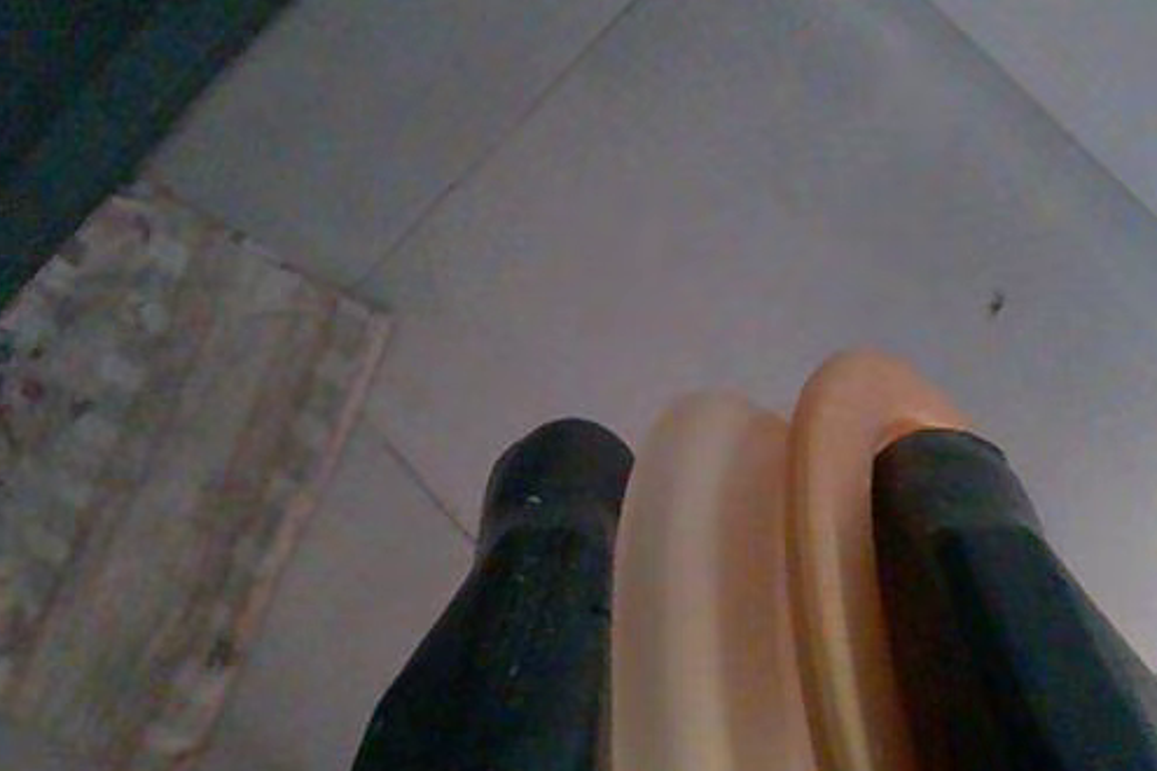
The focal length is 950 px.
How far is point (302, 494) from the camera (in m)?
0.71
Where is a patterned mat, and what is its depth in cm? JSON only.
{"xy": [139, 489], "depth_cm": 72.2}
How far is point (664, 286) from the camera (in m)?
0.67
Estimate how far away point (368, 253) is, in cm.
70.5
